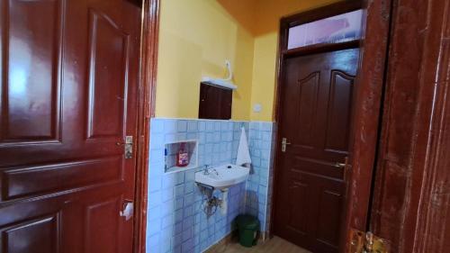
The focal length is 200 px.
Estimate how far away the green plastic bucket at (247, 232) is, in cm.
198.8
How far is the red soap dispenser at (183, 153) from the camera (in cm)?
163.2
